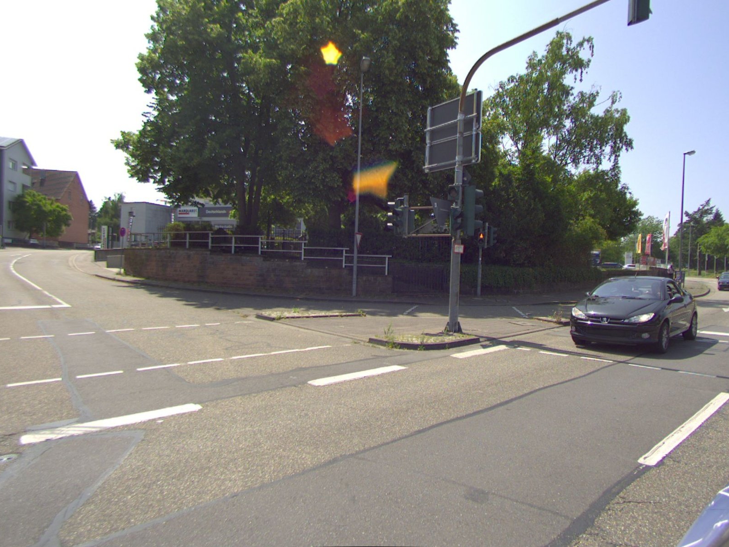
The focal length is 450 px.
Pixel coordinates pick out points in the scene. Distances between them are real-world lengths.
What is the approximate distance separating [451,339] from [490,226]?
14341 mm

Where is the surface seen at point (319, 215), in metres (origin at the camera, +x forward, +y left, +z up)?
(43.97, 4.35, 5.41)

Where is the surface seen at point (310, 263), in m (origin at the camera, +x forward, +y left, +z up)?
(24.24, 2.88, 0.53)

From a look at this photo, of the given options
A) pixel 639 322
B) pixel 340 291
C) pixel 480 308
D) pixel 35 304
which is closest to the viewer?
pixel 639 322

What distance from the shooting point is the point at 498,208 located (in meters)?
23.2

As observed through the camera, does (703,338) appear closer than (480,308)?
Yes

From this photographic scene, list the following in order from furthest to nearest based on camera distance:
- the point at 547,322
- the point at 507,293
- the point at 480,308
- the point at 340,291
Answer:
the point at 507,293, the point at 340,291, the point at 480,308, the point at 547,322

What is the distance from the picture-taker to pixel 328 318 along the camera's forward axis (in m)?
12.7

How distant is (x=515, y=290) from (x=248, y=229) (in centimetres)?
1565

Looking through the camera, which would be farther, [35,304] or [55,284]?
[55,284]

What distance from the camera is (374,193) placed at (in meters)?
23.1

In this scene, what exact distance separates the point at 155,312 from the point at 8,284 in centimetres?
1109

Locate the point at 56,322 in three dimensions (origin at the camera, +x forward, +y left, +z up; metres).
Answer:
(10.87, 7.33, -1.12)

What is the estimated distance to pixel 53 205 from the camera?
68415 mm

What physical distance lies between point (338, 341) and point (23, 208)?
7379 centimetres

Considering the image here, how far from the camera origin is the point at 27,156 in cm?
6927

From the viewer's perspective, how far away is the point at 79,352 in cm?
759

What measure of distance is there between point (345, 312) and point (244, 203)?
18.2 m

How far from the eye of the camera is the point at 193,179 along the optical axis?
27074 millimetres

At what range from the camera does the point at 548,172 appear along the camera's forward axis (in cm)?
2654

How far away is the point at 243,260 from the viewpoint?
22.0 metres

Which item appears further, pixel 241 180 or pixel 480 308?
pixel 241 180

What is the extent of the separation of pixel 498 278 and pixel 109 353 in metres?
18.3
